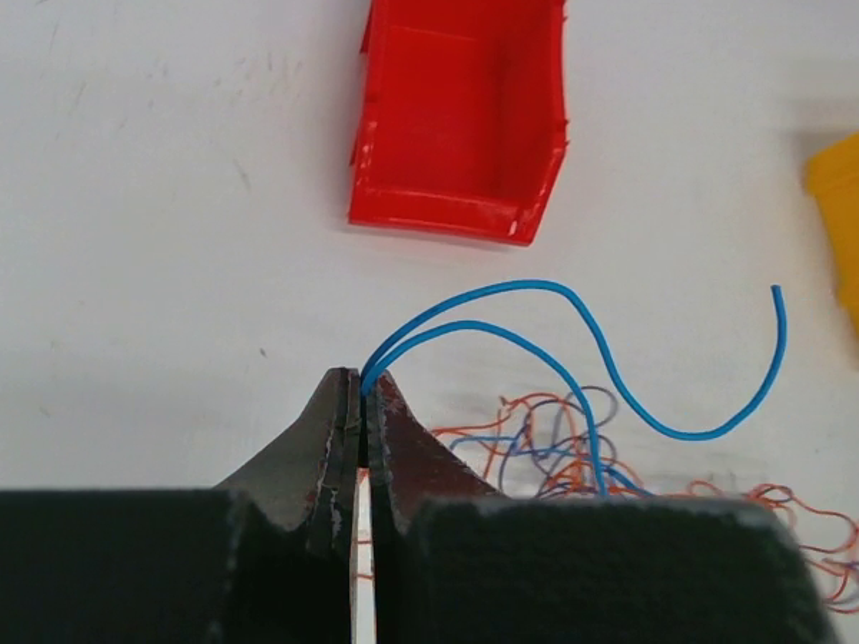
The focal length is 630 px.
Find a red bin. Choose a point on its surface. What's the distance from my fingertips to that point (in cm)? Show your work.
Where the fingertips would meet: at (363, 381), depth ~ 14.9 cm
Red bin: at (458, 153), depth ~ 44.2 cm
Forward = object depth - fingertip depth = 44.2 - 14.9 = 29.3 cm
Right of the fingertips ~ 6.5 cm
Down from the fingertips ~ -12.5 cm
Total distance = sqrt(forward**2 + right**2 + down**2) = sqrt(29.3**2 + 6.5**2 + (-12.5)**2) = 32.5 cm
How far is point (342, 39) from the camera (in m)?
0.458
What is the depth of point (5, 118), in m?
0.411
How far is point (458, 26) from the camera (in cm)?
44.7
